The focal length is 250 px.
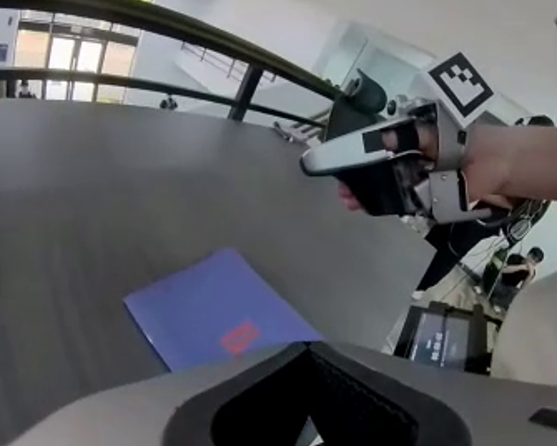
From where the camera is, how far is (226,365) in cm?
8.9

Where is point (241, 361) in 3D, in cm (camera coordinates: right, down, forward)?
(-1.5, 5.5, 9.3)

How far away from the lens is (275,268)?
16.04 inches

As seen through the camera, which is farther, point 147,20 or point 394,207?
point 147,20

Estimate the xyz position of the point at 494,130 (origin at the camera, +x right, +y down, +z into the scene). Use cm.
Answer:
(20.4, -8.9, 17.9)

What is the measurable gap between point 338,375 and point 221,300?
256 mm

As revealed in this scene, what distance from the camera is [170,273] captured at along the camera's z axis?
1.050 feet

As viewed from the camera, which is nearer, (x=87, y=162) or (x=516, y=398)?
(x=516, y=398)

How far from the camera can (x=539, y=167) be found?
16.4cm

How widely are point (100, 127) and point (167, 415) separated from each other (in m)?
0.65

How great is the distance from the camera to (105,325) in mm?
233

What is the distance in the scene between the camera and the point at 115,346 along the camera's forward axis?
0.22 meters

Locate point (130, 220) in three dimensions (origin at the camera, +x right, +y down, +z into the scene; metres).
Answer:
(-0.222, -0.003, 0.356)

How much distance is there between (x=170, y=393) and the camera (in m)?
0.07

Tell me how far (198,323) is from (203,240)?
145mm

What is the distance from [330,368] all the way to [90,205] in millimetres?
401

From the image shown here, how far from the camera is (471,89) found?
0.554ft

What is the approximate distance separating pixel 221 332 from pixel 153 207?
23.6 centimetres

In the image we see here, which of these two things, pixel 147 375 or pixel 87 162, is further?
pixel 87 162

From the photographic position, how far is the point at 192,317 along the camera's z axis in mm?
283

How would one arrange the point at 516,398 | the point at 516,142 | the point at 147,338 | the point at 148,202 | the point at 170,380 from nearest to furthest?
the point at 516,398 < the point at 170,380 < the point at 516,142 < the point at 147,338 < the point at 148,202

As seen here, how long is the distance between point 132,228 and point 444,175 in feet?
1.30

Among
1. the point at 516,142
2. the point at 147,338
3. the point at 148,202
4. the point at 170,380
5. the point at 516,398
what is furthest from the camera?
the point at 148,202
